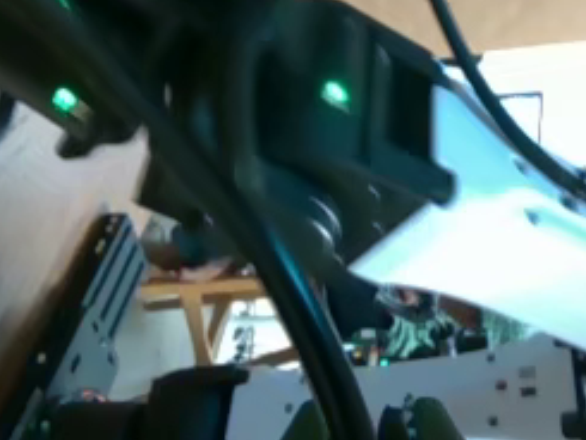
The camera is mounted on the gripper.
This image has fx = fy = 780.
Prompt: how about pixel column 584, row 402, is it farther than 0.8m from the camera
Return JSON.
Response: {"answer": false}

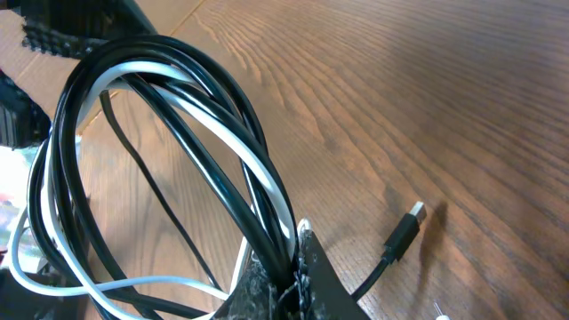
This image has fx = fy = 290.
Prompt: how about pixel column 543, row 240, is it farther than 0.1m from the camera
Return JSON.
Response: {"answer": true}

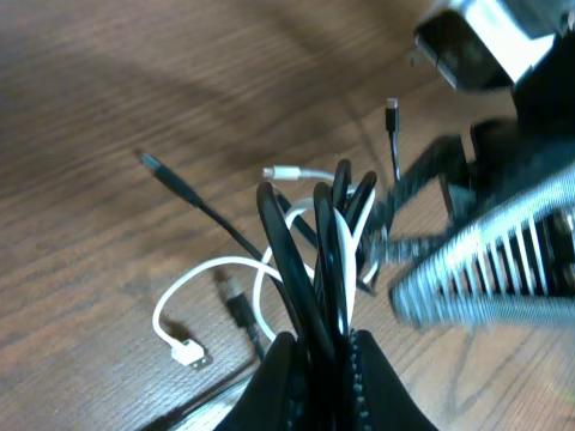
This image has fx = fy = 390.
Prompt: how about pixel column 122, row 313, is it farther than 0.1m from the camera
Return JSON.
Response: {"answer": true}

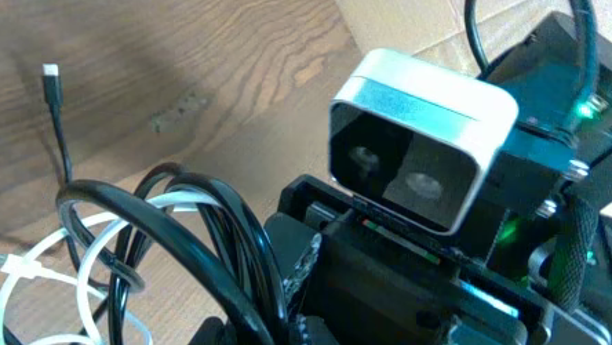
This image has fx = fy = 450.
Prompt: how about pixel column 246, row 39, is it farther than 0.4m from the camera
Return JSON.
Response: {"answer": true}

